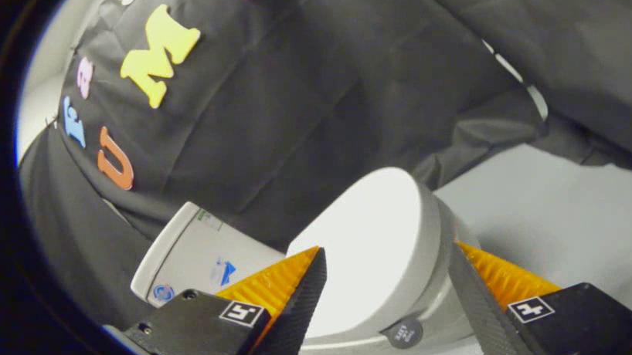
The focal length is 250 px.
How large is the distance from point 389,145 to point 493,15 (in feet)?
2.439

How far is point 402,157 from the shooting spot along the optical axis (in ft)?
3.416

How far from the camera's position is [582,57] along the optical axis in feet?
0.645

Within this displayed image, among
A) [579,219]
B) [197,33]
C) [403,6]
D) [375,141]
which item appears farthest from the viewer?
[375,141]

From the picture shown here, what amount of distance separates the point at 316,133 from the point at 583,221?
0.963m

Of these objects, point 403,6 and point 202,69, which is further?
point 202,69

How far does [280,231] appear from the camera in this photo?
4.108 ft

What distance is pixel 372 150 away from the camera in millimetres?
1036

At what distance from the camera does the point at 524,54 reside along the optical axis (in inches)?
13.79

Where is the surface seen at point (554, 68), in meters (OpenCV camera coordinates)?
(0.489, -0.264, 0.291)

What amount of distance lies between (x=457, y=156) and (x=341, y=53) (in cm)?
67.0

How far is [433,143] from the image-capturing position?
3.149 ft

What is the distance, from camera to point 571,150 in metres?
0.436

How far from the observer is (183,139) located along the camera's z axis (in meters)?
0.946

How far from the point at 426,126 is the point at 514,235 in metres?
0.625

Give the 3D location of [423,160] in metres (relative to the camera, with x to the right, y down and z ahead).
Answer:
(0.467, -0.079, 1.014)

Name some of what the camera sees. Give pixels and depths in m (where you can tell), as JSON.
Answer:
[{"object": "white cistern", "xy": [198, 255], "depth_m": 0.522}, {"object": "pale floor", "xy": [583, 216], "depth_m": 0.321}, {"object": "small dark round disc", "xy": [404, 333]}, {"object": "toilet", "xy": [429, 301]}]

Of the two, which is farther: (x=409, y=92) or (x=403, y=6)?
(x=409, y=92)
